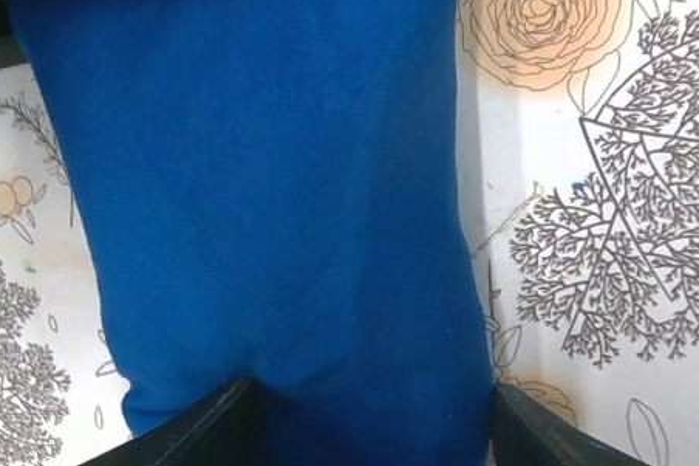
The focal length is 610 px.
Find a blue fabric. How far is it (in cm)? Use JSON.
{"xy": [257, 129], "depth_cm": 13.0}
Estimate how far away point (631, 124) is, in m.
0.144
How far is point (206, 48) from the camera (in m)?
0.129
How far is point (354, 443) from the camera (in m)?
0.145
